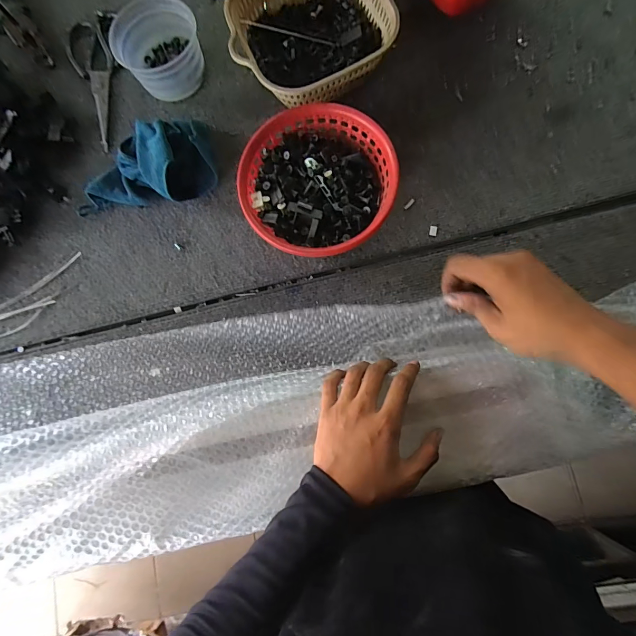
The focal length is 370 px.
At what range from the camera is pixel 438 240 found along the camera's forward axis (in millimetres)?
494

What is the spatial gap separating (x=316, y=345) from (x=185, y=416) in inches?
7.04

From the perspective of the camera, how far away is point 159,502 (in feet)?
1.380

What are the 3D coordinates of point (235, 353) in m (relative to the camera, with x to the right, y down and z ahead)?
(-0.108, 0.046, 0.489)

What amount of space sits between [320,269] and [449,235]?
7.03 inches

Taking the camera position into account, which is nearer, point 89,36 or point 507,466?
point 507,466

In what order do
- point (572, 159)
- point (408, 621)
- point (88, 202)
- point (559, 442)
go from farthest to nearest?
1. point (88, 202)
2. point (572, 159)
3. point (559, 442)
4. point (408, 621)

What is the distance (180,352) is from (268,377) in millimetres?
129

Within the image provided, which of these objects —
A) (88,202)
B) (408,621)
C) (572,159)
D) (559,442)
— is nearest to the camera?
(408,621)

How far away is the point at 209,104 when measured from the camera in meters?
0.549

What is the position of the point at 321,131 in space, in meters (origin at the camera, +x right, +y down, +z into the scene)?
(0.005, -0.247, 0.489)

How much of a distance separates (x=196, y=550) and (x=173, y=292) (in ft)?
4.460

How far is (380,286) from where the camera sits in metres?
0.496

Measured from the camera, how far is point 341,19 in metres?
0.503

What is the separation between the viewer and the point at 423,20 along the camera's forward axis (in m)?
0.516

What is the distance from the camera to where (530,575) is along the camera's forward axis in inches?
10.33

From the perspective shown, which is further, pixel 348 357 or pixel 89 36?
pixel 89 36

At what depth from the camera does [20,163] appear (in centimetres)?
51.5

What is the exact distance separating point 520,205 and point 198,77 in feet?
1.624

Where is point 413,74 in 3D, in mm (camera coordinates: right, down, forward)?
(134, -342, 518)

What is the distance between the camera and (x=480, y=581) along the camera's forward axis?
25.4 centimetres

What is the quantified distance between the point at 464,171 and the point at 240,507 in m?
0.512

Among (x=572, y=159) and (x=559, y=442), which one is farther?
(x=572, y=159)
